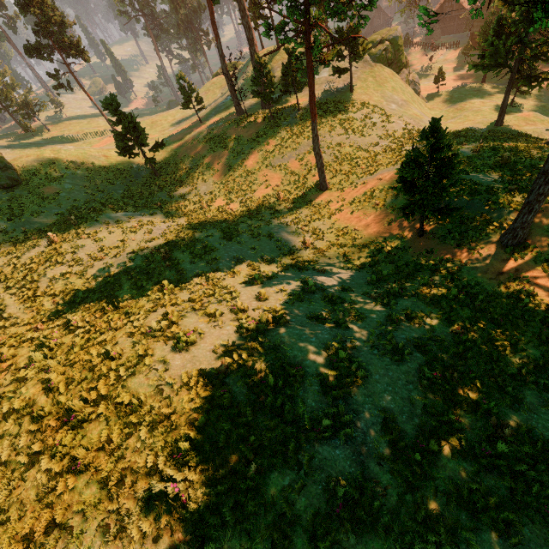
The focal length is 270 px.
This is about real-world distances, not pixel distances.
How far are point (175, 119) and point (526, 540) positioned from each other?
5898cm

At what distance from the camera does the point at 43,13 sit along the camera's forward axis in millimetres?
42469

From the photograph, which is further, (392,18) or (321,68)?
(392,18)

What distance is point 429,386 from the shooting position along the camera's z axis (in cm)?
791

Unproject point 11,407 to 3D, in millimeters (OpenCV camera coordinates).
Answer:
(-6637, 3346, 6930)

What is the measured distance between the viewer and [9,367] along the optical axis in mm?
8953

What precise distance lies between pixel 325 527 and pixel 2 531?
5.99 m

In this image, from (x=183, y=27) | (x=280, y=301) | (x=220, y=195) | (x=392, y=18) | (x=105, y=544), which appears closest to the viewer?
(x=105, y=544)

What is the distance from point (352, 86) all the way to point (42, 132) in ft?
214

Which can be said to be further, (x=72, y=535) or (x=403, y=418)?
(x=403, y=418)

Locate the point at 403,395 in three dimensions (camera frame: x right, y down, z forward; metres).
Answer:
(3.60, 3.36, 7.65)

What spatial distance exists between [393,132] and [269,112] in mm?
13832

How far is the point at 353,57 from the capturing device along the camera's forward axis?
99.6ft

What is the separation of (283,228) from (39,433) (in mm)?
17140

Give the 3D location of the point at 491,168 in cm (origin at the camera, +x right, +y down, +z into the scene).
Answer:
(1397, -681, 1764)

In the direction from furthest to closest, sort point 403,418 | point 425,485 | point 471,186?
point 471,186 → point 403,418 → point 425,485

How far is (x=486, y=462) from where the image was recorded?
6.39 m

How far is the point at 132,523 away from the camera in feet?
16.8

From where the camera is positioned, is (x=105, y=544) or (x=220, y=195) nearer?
(x=105, y=544)

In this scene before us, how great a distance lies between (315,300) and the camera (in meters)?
11.6

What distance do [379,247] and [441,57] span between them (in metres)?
70.8

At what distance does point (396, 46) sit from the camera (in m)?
38.1

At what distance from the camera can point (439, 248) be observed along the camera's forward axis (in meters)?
14.3
